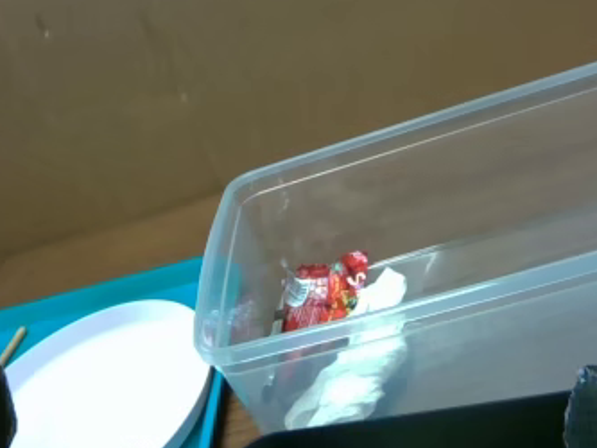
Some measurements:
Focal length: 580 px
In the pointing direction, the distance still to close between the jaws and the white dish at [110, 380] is 24.6 cm.
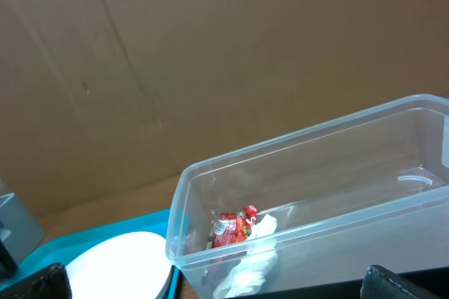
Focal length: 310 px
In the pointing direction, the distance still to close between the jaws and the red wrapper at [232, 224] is 25.7 cm.
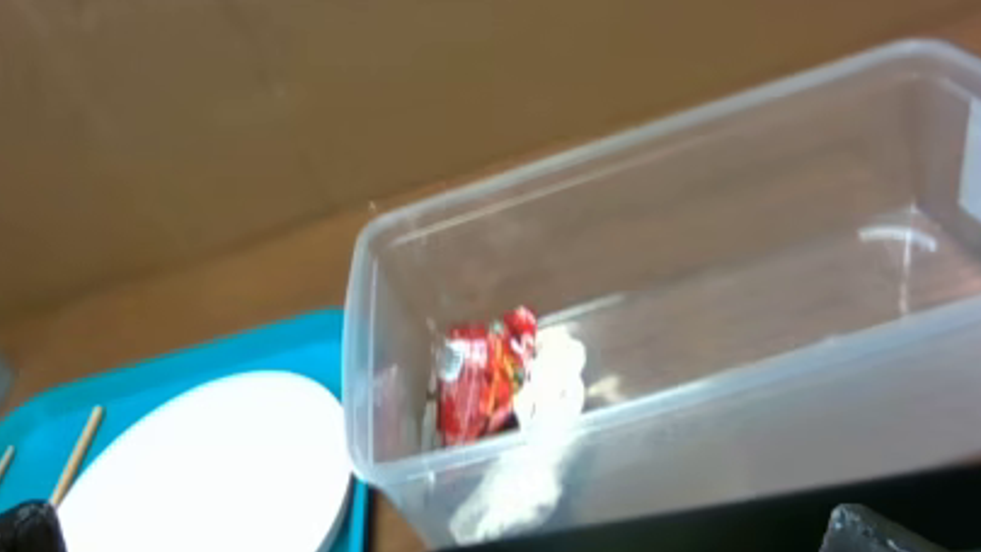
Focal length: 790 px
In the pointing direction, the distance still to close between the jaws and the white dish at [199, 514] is 26.7 cm.
